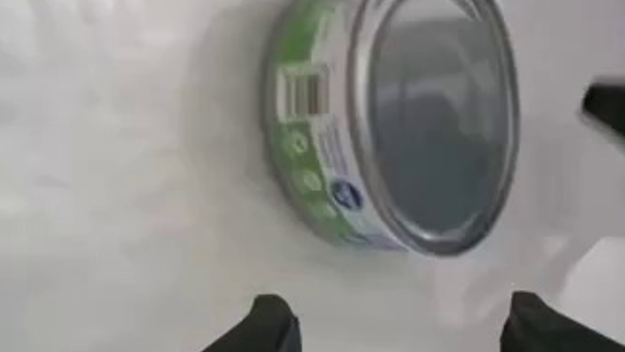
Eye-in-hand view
Prompt: distance gripper fingertips→the silver tin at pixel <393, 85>?
[A] 11.7 cm
[B] 7.1 cm
Response: B

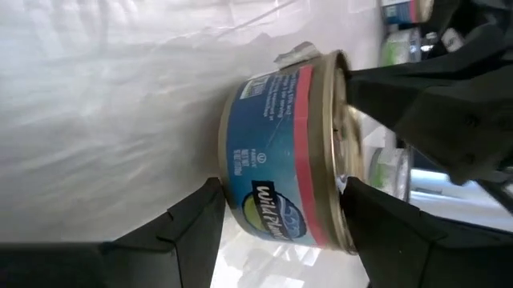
Prompt: distance gripper fingertips→the gold-lidded tin at pixel <291, 141>?
[A] 4.9 cm
[B] 1.9 cm
[C] 8.0 cm
[D] 3.0 cm
Response: D

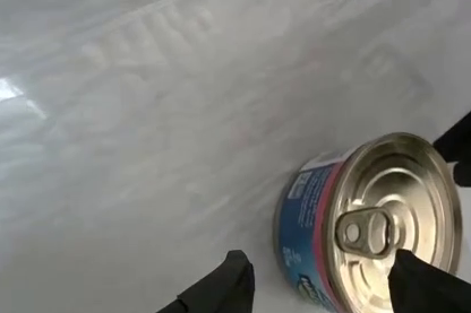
Prompt: distance gripper fingertips→the gold-lidded tin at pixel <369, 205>?
[A] 4.3 cm
[B] 2.4 cm
[C] 0.8 cm
[D] 1.4 cm
Response: A

